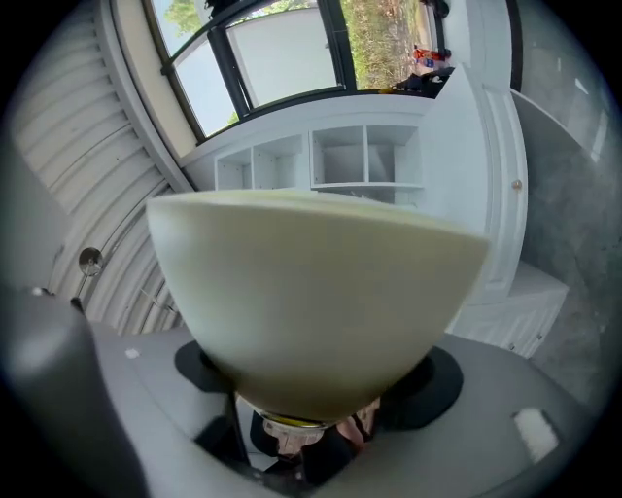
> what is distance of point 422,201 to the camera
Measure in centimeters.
52.3 cm
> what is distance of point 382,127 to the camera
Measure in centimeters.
49.3 cm
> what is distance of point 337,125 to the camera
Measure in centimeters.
52.9 cm
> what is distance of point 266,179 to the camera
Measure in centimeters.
82.0 cm
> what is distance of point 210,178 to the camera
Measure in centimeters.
118.4 cm
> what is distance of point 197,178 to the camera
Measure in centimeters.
119.8 cm
